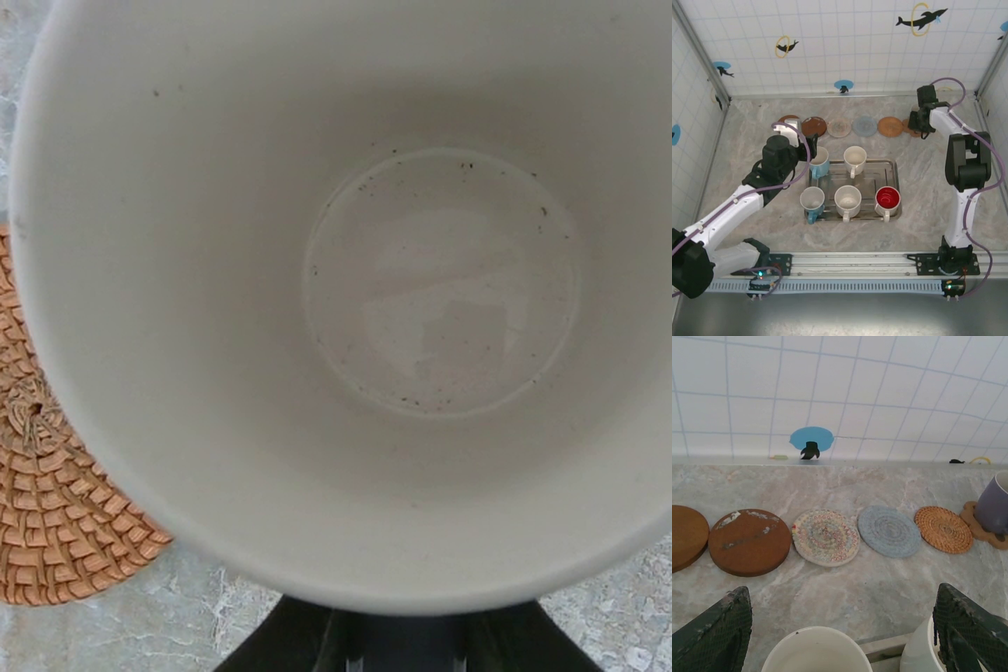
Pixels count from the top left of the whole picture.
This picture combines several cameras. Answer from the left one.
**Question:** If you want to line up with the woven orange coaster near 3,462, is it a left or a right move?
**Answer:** left

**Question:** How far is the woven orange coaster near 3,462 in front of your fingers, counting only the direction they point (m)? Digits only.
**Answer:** 0.049

